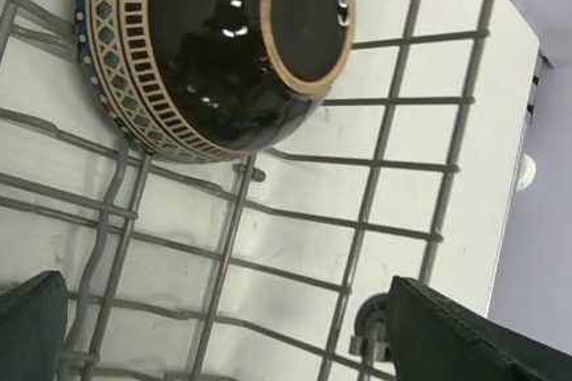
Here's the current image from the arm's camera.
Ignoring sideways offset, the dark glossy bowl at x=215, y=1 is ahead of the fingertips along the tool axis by 3.4 inches.
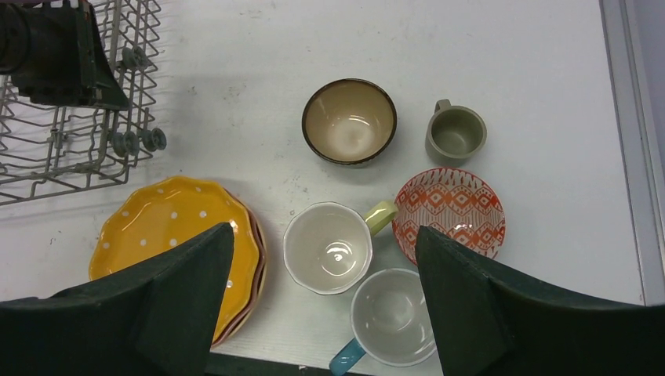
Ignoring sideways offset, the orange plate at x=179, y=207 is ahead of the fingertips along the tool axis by 6.3 inches.
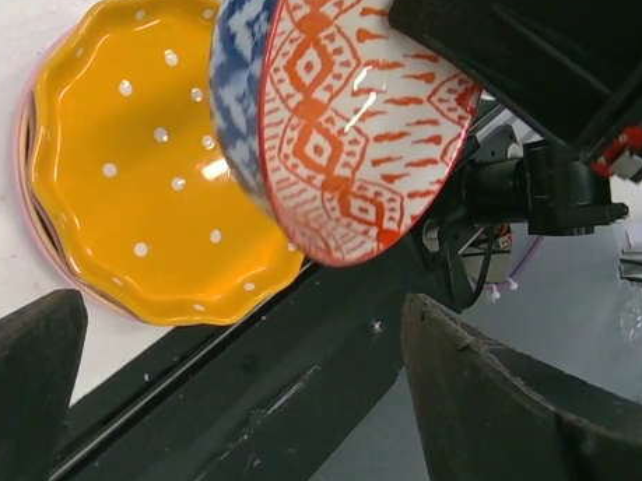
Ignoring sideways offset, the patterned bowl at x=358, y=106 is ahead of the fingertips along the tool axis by 4.1 inches.
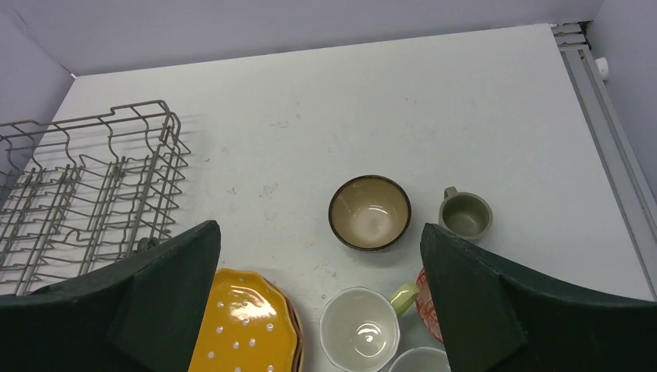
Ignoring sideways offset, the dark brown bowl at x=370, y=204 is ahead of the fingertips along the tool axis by 8.8 inches.
